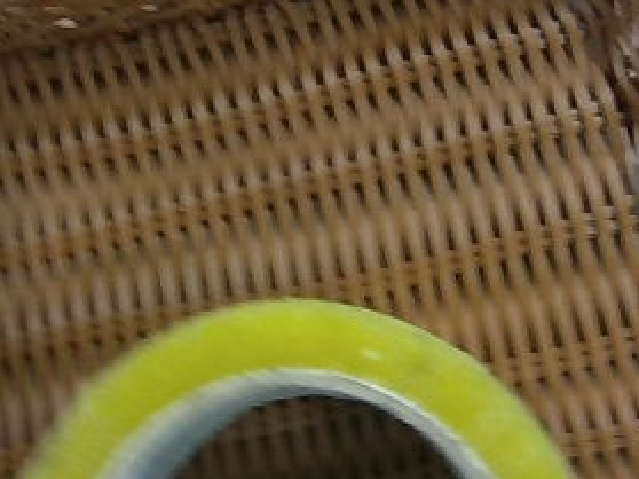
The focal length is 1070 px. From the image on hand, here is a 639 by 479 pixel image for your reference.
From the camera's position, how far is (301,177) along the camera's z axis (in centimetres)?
24.8

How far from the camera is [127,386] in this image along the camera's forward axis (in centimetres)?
21.8

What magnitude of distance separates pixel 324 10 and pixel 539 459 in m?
0.114

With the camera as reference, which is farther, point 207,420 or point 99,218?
point 99,218

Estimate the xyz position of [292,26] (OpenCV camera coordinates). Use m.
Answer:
(-0.007, -0.051, 0.253)

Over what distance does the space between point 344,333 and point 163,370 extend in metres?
0.037

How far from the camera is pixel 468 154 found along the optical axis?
246 millimetres

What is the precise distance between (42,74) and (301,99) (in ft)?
0.205

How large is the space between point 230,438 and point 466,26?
0.109 m

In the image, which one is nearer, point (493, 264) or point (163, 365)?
point (163, 365)

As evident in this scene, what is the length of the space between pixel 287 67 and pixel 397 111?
0.093 ft

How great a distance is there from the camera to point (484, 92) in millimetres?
247

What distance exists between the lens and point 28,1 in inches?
9.56

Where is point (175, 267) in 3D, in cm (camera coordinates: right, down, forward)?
(-3.3, 0.6, 24.6)

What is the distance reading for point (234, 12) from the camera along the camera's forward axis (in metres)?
0.254

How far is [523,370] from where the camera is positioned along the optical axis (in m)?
0.239

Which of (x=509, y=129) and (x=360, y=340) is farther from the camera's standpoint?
(x=509, y=129)

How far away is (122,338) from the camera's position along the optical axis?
246mm

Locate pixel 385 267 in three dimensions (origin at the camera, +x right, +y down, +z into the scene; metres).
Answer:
(0.015, 0.006, 0.245)

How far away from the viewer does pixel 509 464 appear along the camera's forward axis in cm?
20.7

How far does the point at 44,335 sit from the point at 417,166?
94mm
